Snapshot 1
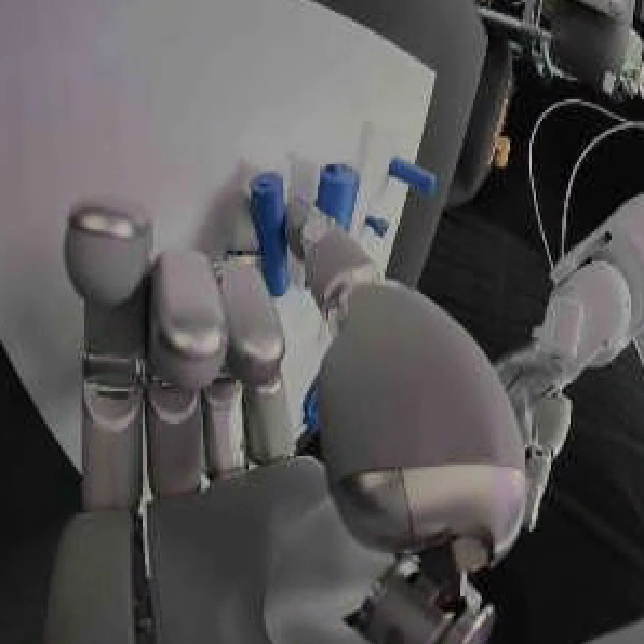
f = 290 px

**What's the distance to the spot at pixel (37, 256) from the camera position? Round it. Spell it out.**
Six centimetres

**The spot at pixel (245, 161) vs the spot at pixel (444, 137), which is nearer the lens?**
The spot at pixel (245, 161)

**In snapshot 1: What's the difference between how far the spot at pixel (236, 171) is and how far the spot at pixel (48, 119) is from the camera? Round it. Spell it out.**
Seven centimetres

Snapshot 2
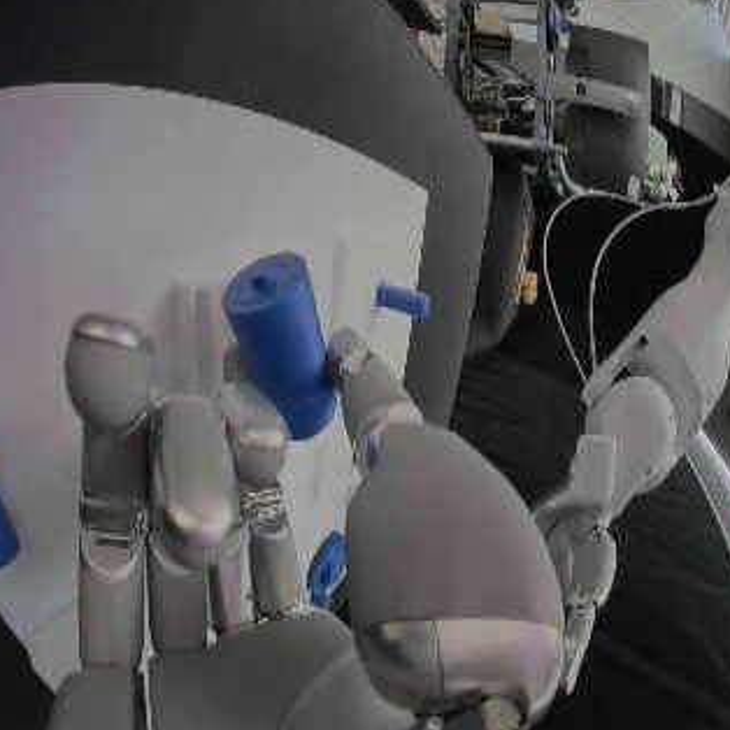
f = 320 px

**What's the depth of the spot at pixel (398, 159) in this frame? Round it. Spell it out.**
Twenty-seven centimetres

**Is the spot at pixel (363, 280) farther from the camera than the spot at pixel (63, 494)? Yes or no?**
Yes

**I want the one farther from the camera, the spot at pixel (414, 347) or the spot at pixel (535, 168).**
The spot at pixel (535, 168)

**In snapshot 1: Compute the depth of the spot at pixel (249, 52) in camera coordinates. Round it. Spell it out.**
Nine centimetres

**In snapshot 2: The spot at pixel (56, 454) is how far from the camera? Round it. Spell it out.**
Eight centimetres

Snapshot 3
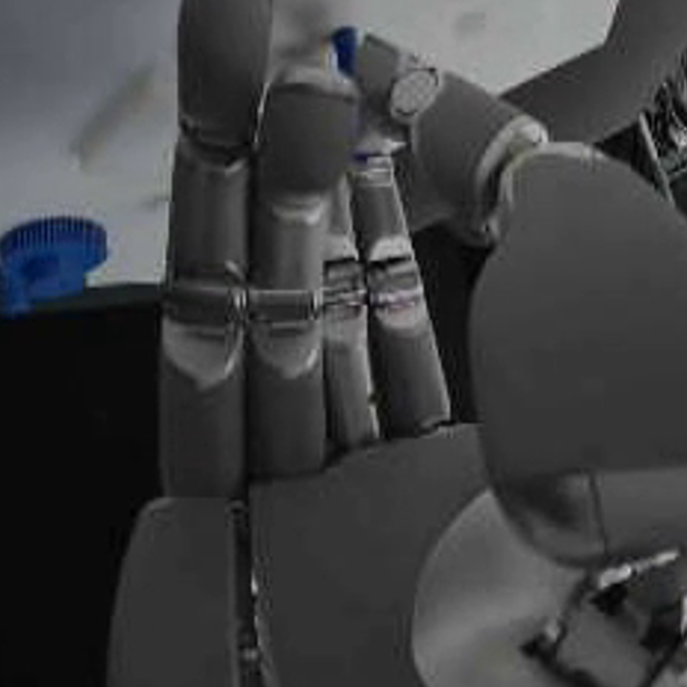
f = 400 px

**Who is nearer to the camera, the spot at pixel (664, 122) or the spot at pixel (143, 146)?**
The spot at pixel (143, 146)

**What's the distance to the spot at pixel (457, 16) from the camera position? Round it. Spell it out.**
Twelve centimetres

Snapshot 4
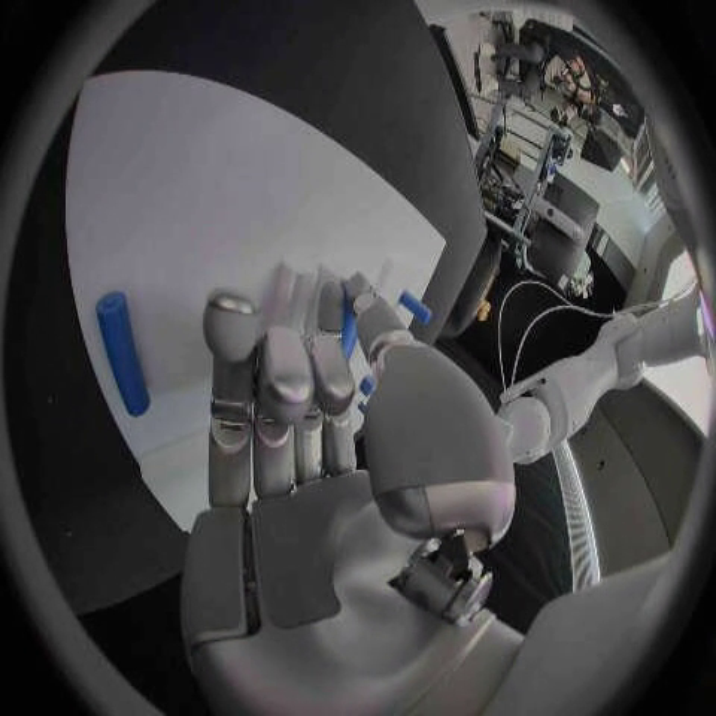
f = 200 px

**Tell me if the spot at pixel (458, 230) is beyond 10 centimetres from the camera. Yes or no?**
Yes

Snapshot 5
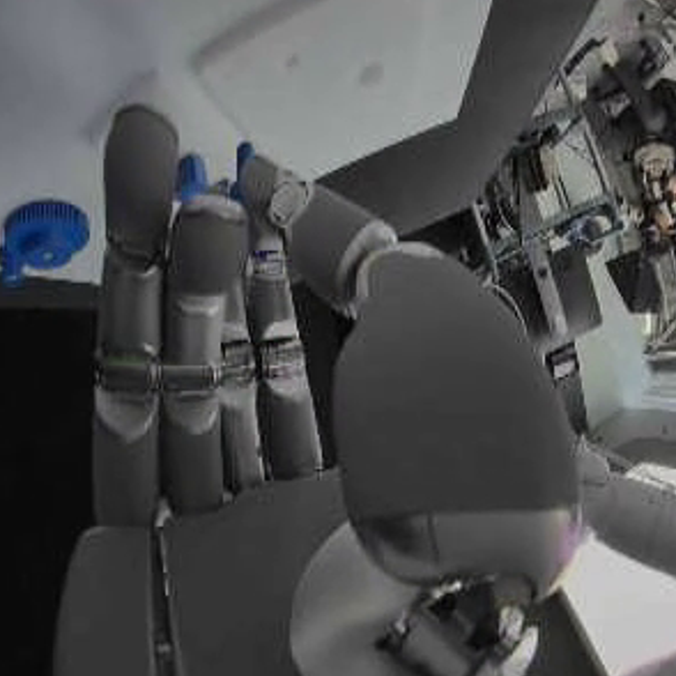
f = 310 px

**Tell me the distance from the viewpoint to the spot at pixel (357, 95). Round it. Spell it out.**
Seventeen centimetres

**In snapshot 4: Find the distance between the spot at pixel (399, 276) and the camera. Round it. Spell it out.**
Twenty-three centimetres

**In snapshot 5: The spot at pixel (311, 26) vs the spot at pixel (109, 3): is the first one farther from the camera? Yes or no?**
Yes

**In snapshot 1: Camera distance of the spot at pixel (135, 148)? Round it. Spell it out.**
Eight centimetres

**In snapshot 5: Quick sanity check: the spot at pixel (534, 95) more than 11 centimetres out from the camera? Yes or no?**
Yes

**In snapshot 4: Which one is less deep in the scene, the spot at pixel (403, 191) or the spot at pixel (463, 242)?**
The spot at pixel (403, 191)

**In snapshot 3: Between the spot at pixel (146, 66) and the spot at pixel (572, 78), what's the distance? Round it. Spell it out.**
Twenty-eight centimetres

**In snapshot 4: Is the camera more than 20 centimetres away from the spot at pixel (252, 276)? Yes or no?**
No

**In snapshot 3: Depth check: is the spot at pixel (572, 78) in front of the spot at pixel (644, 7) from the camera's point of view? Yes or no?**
No

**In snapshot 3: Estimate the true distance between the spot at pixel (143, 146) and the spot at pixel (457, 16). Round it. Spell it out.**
Thirteen centimetres

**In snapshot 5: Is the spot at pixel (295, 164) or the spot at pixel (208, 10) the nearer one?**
The spot at pixel (208, 10)

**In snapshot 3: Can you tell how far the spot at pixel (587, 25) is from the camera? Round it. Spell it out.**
Fifteen centimetres

